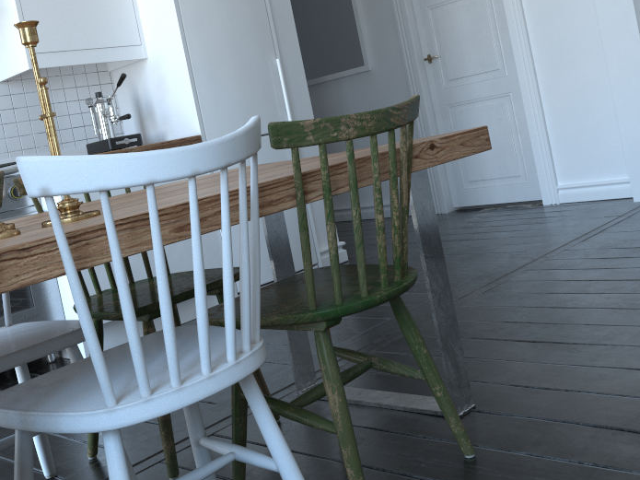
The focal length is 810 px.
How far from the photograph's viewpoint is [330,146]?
6.60 m

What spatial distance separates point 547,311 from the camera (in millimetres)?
2890

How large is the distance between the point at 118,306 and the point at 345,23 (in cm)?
441

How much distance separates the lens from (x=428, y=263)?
6.84 ft

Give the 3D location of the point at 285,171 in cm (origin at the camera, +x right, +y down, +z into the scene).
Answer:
(-8, -16, 186)

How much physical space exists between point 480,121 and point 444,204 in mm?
684

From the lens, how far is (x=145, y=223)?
1356 mm

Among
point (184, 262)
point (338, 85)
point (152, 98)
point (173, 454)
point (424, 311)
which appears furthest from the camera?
point (338, 85)

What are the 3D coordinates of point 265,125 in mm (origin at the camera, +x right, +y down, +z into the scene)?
(-290, -608, 4296)

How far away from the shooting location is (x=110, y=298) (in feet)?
7.74

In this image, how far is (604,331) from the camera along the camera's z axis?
2552 millimetres

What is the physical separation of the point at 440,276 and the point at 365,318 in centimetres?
127

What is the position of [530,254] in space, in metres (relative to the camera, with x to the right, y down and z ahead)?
(1.00, 0.07, 3.86)

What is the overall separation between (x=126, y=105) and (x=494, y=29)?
2.50m

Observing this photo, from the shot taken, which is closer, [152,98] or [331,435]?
[331,435]

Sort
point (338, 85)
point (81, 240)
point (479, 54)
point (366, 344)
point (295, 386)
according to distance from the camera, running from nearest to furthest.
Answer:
1. point (81, 240)
2. point (295, 386)
3. point (366, 344)
4. point (479, 54)
5. point (338, 85)

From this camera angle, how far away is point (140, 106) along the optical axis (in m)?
4.36

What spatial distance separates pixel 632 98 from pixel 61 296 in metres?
3.22

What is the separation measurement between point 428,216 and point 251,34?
2.48m

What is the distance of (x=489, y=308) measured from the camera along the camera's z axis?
3.10m

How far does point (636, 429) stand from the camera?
1.85 m

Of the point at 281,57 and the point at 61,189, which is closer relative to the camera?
the point at 61,189

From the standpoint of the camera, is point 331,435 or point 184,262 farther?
point 184,262
